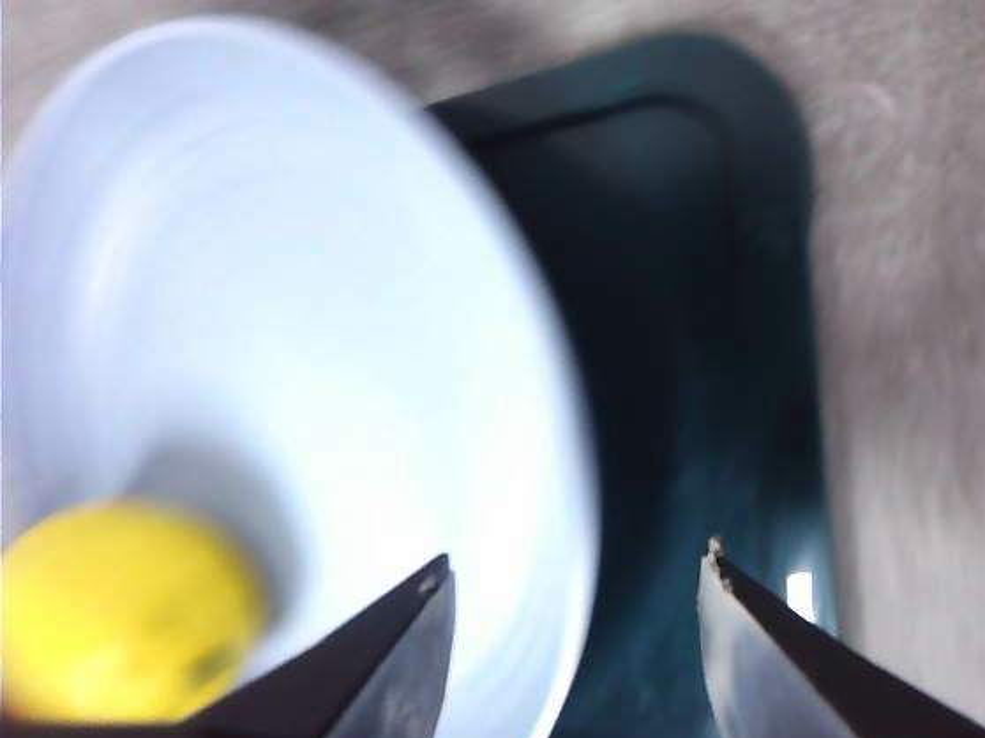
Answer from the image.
**Question:** Along the gripper's axis, how far is the lemon at [122, 609] ahead of the jaws? Answer in cm. Round it.
**Answer:** 6

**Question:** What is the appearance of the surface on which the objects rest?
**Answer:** A greyish-brown, wood-like surface.

**Question:** Which side of the fingers is the point at [300, 353] on, and how far over? Answer in cm. Round it. Use signs: + is right.
**Answer:** -7

**Question:** Using the camera on the wrist, should the hand be nudged up or down to point right at the point at [300, 353]?
**Answer:** up

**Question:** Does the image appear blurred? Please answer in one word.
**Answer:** Yes

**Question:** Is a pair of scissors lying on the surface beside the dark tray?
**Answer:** No, it is not.

